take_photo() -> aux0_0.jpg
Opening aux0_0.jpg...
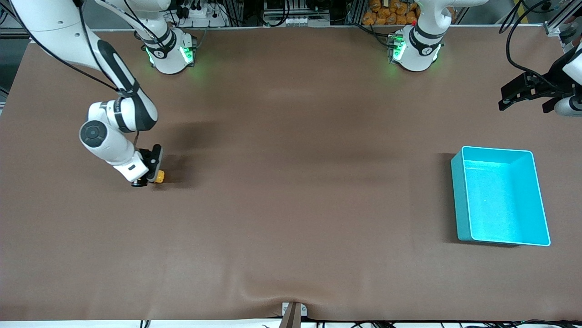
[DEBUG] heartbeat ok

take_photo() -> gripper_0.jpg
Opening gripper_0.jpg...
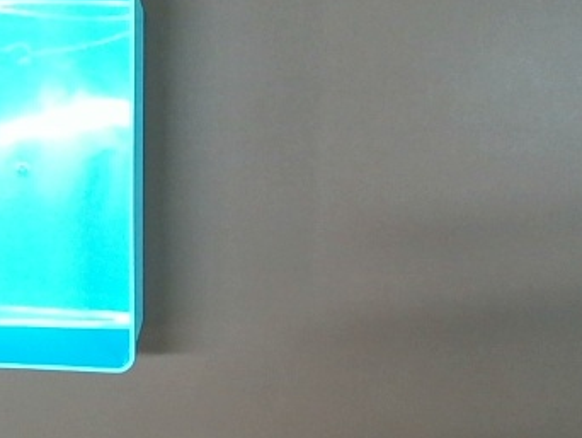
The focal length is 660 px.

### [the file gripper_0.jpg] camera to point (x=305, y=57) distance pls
Roughly 0.612 m from the viewpoint.

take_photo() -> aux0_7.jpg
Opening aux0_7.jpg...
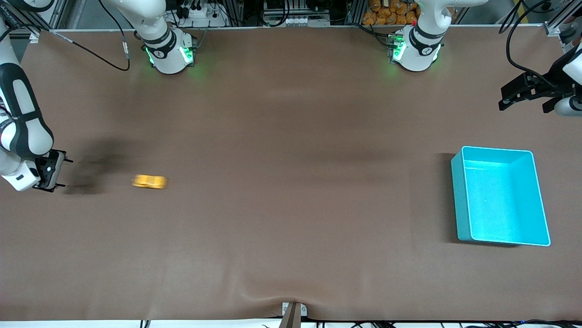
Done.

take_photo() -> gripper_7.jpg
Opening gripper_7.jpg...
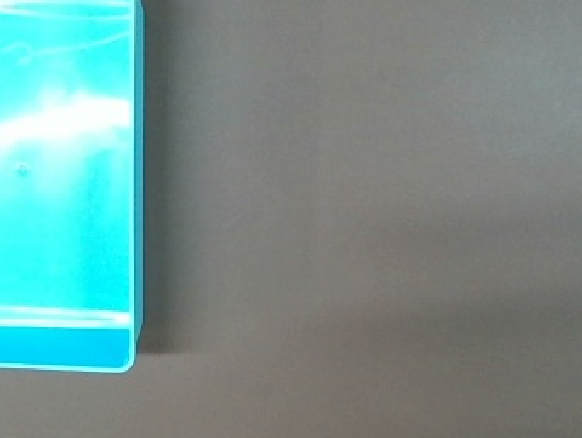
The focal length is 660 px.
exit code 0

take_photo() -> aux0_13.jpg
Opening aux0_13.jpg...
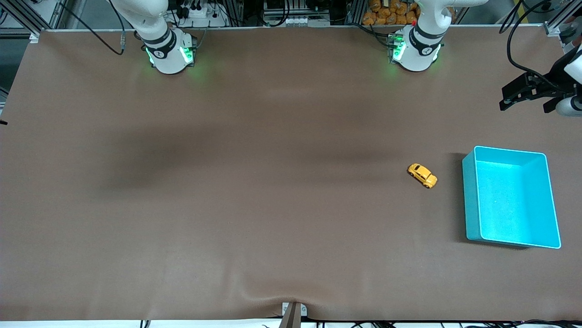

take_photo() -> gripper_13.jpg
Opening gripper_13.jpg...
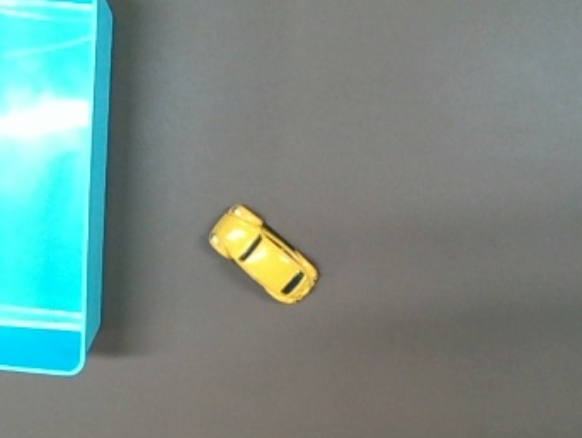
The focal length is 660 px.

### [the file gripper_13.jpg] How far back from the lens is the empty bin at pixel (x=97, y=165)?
The camera is 0.558 m from the empty bin at pixel (x=97, y=165).

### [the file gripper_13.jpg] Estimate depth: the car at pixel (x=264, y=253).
About 0.594 m from the camera.

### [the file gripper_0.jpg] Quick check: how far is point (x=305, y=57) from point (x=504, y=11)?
Around 0.181 m, point to point.

